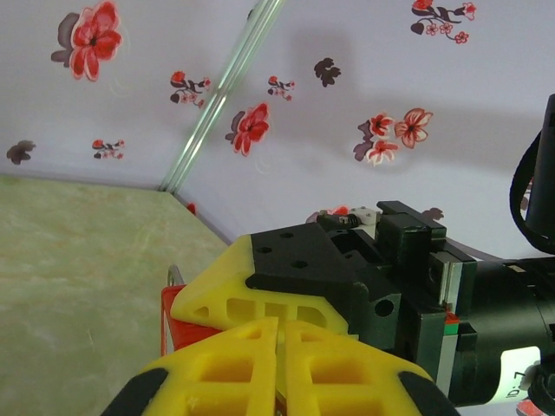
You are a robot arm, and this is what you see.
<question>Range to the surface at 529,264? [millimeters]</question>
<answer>144 millimeters.</answer>
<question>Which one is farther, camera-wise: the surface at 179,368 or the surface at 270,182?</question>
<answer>The surface at 270,182.</answer>
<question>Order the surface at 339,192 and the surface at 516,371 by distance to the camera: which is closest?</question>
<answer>The surface at 516,371.</answer>
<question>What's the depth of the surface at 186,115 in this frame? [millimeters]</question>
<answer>726 millimeters.</answer>
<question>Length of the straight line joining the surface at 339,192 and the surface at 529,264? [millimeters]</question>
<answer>503 millimeters.</answer>
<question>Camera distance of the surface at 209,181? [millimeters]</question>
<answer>767 millimeters.</answer>
